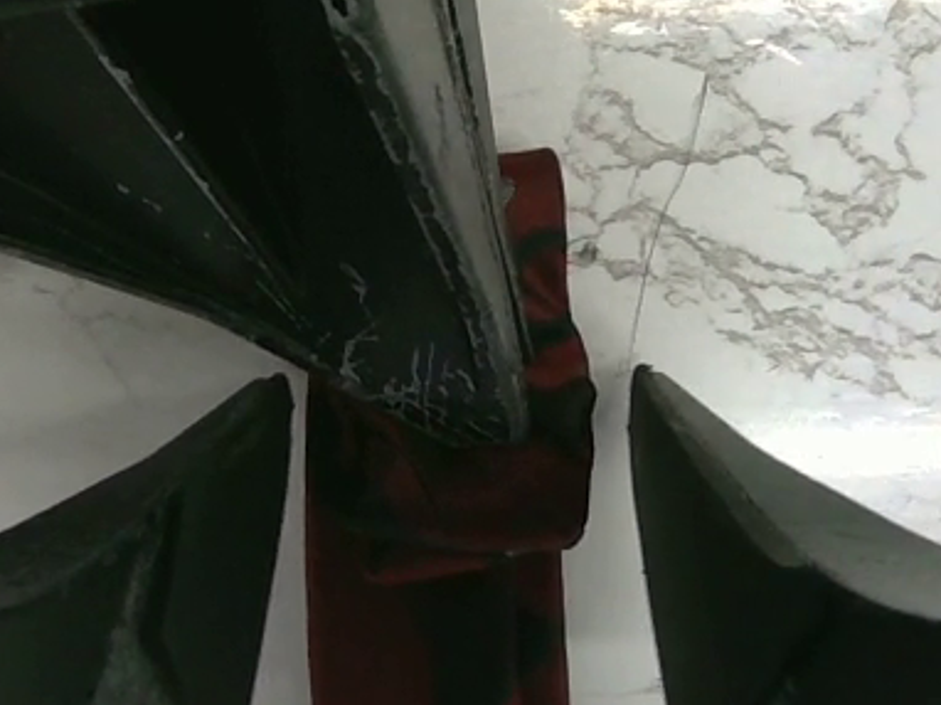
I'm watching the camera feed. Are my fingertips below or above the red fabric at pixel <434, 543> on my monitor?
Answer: above
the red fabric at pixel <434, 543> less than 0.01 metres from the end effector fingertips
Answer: no
